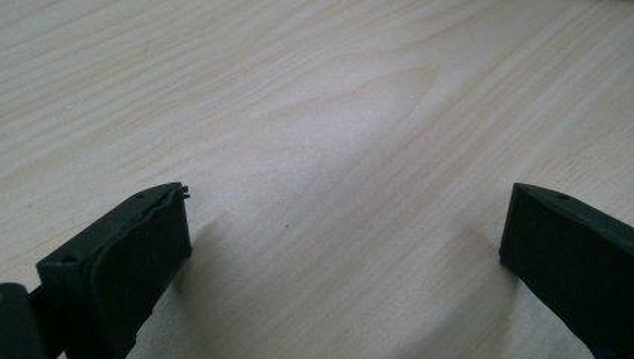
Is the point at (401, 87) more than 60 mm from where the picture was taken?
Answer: yes
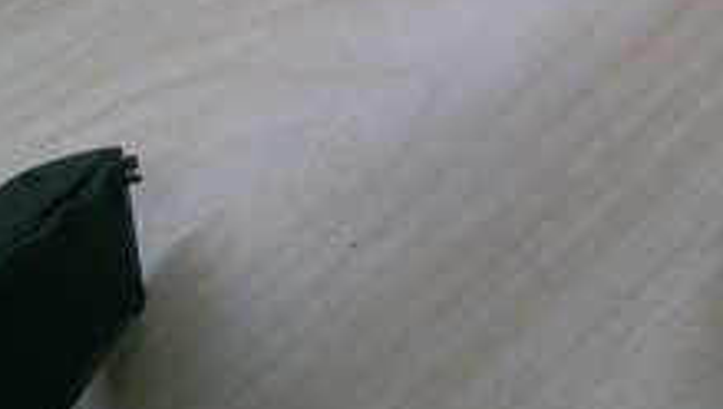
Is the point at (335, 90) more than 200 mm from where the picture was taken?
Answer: no
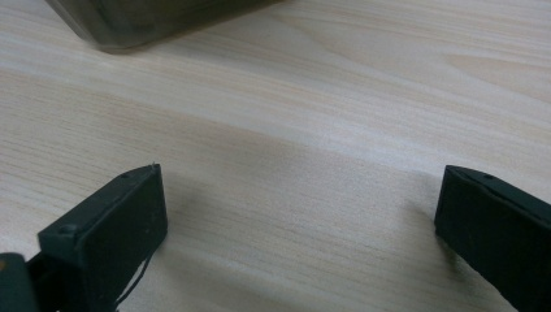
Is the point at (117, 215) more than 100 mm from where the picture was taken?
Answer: no
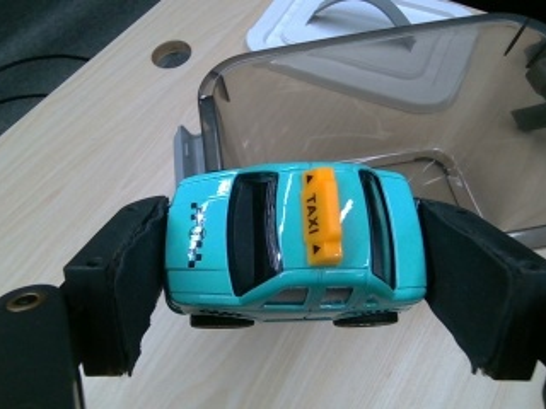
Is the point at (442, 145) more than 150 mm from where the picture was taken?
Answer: yes
